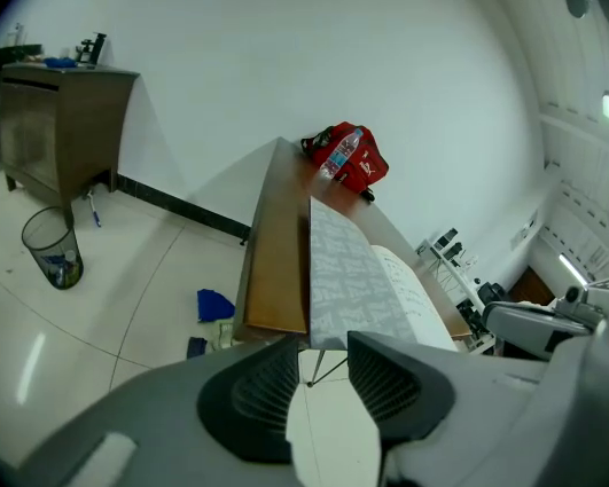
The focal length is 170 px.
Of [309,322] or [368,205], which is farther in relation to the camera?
[368,205]

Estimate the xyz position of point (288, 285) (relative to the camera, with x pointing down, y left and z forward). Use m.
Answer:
(0.032, 0.012, 0.129)

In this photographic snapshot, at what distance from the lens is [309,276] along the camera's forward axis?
0.146 m

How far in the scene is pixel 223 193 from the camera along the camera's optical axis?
0.998m

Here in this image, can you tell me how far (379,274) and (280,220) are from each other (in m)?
0.141

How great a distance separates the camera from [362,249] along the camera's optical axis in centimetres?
23.5

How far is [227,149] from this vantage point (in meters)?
0.849

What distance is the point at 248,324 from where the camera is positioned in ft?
0.295

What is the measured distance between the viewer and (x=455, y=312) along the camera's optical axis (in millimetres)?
366

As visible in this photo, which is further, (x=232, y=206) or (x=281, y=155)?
(x=232, y=206)

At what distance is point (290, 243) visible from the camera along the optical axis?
168 millimetres

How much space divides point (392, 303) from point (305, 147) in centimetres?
85.6

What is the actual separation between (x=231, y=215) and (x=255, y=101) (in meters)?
0.686

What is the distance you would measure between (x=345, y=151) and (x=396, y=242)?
382 millimetres

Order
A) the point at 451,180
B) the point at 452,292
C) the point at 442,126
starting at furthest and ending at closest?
1. the point at 452,292
2. the point at 451,180
3. the point at 442,126

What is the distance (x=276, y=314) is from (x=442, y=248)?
1780 mm

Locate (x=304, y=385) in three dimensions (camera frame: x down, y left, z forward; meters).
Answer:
(0.700, 0.010, 0.700)

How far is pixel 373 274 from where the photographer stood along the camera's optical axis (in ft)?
0.658

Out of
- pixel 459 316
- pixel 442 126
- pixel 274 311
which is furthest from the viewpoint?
pixel 442 126

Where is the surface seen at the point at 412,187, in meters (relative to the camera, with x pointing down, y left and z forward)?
(-0.418, -0.773, 1.096)

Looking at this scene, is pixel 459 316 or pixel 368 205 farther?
pixel 368 205

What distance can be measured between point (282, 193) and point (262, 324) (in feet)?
0.670

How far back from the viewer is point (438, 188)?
1.113m
